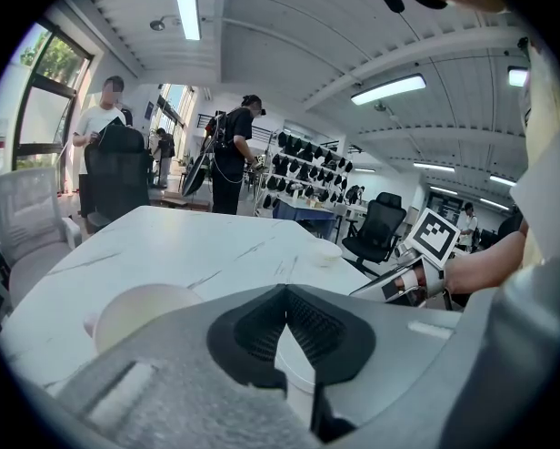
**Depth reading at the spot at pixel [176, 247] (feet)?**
0.9 feet

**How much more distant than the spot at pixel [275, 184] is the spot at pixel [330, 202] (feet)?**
2.2 feet

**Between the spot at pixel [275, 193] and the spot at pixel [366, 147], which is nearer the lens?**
The spot at pixel [275, 193]

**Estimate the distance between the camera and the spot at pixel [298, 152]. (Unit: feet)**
8.5 feet

